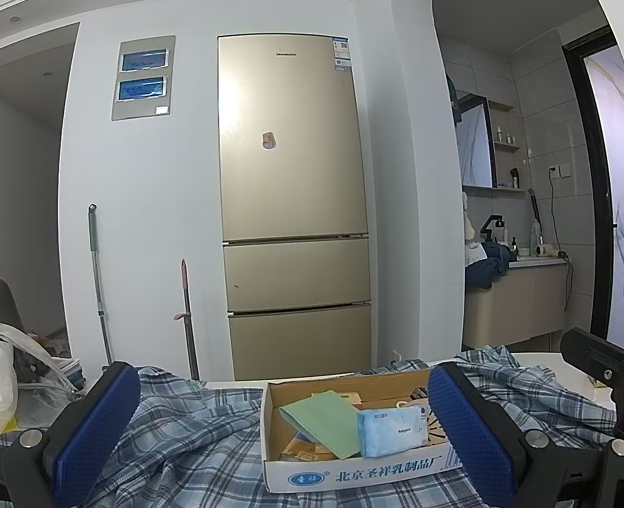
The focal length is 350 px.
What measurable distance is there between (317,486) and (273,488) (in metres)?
0.04

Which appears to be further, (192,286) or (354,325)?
(192,286)

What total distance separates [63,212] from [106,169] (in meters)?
0.33

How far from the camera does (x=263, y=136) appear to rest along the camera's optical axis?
1178 millimetres

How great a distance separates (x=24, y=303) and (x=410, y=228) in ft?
11.07

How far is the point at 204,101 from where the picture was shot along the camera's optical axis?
1.61 m

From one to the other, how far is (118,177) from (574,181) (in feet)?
8.59

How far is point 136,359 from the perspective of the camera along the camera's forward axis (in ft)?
5.16

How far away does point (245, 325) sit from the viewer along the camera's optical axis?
1.18m

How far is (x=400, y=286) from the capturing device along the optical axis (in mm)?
1581

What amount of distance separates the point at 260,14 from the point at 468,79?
1369mm

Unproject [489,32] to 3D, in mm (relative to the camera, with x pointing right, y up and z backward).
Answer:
(1235, 1496, -1776)

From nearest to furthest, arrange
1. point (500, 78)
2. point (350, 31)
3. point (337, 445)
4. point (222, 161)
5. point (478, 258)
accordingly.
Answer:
1. point (337, 445)
2. point (222, 161)
3. point (478, 258)
4. point (350, 31)
5. point (500, 78)

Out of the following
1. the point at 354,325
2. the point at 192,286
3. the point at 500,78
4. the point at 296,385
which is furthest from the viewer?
the point at 500,78

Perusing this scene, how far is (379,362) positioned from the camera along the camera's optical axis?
1.82 metres

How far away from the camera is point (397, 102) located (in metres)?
1.46

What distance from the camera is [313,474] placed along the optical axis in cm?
25.9

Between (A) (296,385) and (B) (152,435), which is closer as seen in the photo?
(B) (152,435)

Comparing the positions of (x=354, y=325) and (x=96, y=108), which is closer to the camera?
(x=354, y=325)

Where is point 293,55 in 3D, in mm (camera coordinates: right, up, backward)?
(-58, 770, -1187)

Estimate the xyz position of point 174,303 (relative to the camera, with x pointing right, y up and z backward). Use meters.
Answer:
(-0.679, -0.243, -1.614)

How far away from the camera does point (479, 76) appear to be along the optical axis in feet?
6.34

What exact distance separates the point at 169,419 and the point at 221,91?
113.0 centimetres
